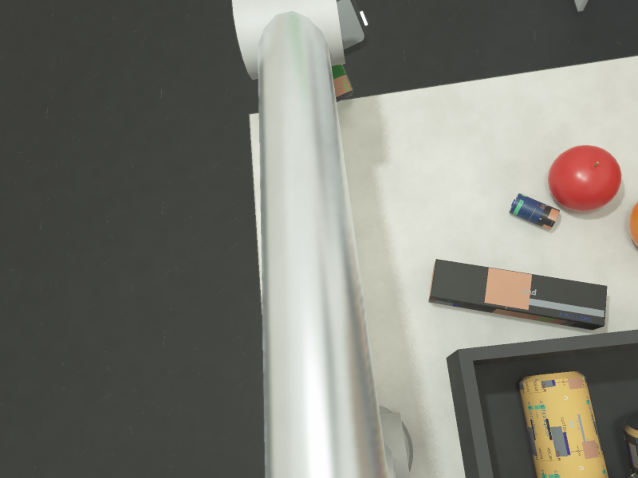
Of point (261,448) and the battery at (534,211), which lies nearer to the camera? Answer in a sentence.
That would be the battery at (534,211).
How far apart are the battery at (534,211) and point (111,272) in real space, point to point? Roughly is fine. Tell me briefly.
Roughly 1314 mm.
For this image, is the camera closer to point (490,81) or not, when compared with point (620,391)? Reply YES or NO.
NO
How far do you reckon point (490,81) is from the box at (518,295)? Roughly is fine. Answer in a sentence.
That's roughly 289 mm.
Compute the depth of the box at (518,295) in camera coordinates. Roughly is fine. Tell me briefly.
Roughly 597 mm.
